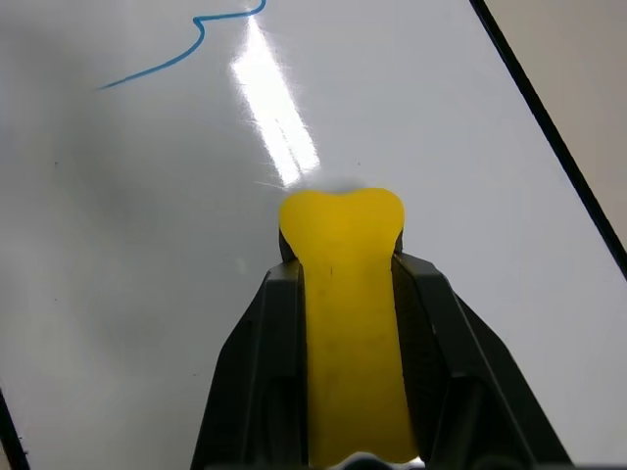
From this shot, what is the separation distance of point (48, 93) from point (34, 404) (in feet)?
0.314

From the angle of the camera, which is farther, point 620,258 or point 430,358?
point 620,258

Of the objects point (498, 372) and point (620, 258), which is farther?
point (620, 258)

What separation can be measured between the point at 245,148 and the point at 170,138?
24 mm

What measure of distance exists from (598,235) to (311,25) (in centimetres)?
12.3

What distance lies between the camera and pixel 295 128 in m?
0.129

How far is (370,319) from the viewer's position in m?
0.085

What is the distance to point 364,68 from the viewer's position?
13.3 centimetres

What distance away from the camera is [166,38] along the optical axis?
129mm

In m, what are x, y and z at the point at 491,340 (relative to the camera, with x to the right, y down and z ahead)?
(0.032, 0.018, 0.066)

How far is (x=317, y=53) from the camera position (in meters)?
0.133

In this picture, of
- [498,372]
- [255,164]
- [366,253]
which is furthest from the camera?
[255,164]

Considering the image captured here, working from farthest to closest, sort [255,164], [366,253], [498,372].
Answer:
[255,164], [366,253], [498,372]

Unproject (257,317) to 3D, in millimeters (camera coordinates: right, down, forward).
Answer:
(-9, 15, 70)

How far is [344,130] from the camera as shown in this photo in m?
0.130

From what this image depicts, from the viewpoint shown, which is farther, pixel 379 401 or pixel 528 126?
pixel 528 126

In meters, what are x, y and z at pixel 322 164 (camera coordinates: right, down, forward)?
(0.005, -0.023, 0.128)

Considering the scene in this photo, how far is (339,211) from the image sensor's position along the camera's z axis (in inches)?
3.90

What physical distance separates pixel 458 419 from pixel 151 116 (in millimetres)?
120

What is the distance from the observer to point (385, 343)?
0.083 metres

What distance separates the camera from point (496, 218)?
128mm

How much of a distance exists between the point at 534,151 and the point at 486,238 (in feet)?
0.121

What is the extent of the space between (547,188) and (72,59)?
165mm
